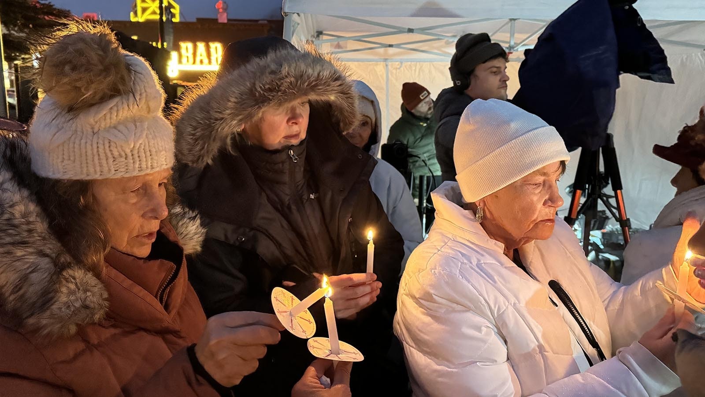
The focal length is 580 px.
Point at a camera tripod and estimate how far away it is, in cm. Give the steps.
Pixel: (595, 189)
Edges: (587, 253), (608, 133)
Span in the image = √((608 - 587)² + (253 - 133)²) = 122 px
Real span ≈ 50.7 cm
Depth = focal length · real span / span in the image = 580 · 50.7 / 122 = 241.0 cm
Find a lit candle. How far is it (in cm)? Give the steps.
Pixel: (331, 323)
Edges: (328, 288), (335, 354)
Span in the image = √((335 - 328)² + (354 - 288)²) = 66 px
Real span ≈ 9.8 cm
Depth = focal length · real span / span in the image = 580 · 9.8 / 66 = 86.1 cm
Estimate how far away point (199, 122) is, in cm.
149.4
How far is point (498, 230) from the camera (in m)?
1.35
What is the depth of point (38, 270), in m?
0.94
